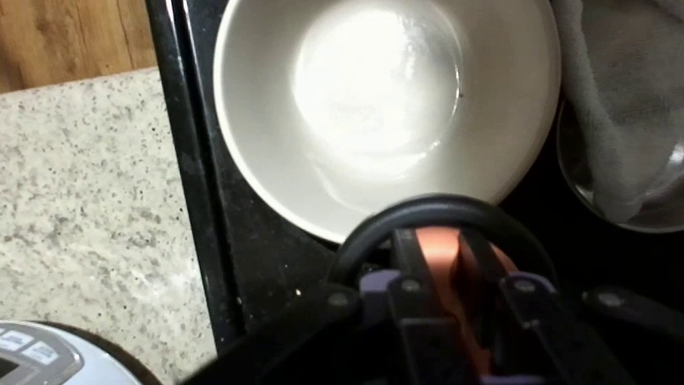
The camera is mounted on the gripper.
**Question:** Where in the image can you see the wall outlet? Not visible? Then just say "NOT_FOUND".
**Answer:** NOT_FOUND

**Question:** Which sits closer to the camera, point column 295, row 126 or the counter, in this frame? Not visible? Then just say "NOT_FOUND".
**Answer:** point column 295, row 126

